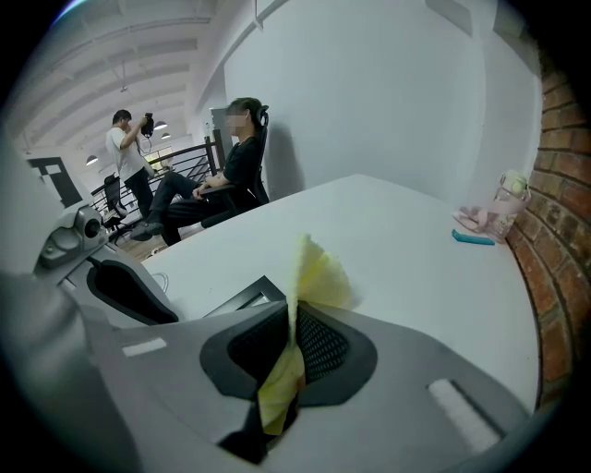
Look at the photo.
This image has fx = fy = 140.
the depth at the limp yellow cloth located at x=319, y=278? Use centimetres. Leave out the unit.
10.7
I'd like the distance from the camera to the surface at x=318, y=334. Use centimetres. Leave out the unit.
7.3
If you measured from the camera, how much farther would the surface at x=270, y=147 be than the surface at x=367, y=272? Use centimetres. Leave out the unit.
102.5
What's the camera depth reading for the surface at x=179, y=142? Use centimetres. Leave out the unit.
279.1
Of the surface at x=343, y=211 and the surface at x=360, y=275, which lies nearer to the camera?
surface at x=360, y=275
